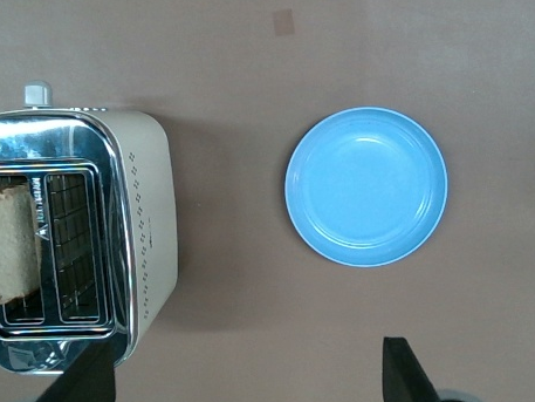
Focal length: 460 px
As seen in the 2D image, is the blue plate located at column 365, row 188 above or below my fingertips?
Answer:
The blue plate located at column 365, row 188 appears above the fingertips in the 2D image.
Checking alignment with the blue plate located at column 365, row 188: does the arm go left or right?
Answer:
Right for the blue plate.
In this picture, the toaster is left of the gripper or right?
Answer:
Should be left.
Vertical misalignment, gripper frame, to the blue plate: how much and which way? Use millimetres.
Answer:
About 11 mm up.
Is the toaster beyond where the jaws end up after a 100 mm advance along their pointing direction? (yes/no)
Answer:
Yes.
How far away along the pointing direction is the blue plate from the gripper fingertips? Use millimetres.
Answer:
That'd be 411 mm.
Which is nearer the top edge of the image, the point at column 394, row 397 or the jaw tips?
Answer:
The jaw tips are closer to the top edge than the point at column 394, row 397.
